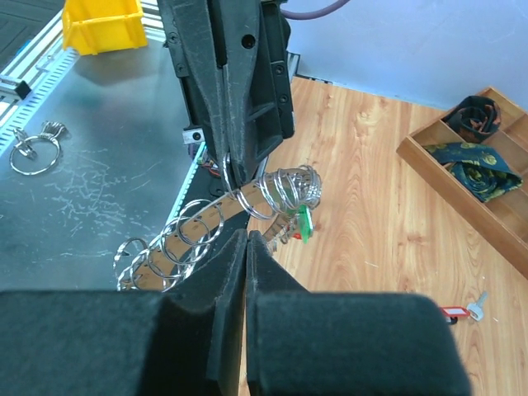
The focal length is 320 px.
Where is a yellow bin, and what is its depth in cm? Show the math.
Pixel: (97, 26)
Opposite edges: (63, 27), (143, 27)
Apparent size = 143 - 63 = 80 px
Actual size: about 16.5 cm
Distance = focal length * actual size / apparent size = 320 * 16.5 / 80 = 66.0 cm
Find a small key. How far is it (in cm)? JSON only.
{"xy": [473, 307], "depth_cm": 49.6}
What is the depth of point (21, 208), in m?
0.530
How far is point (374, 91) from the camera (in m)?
0.778
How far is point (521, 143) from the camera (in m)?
0.644
